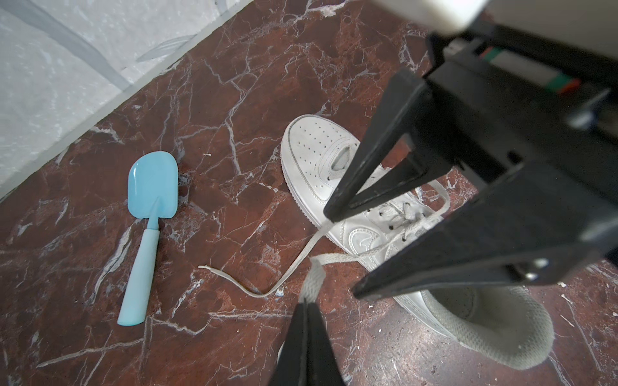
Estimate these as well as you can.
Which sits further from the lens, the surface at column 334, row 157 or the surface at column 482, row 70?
The surface at column 334, row 157

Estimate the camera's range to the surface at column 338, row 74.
32.0 cm

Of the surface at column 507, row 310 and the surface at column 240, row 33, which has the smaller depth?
The surface at column 507, row 310

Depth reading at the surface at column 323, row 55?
32.7 cm

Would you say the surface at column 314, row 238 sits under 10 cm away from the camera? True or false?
False

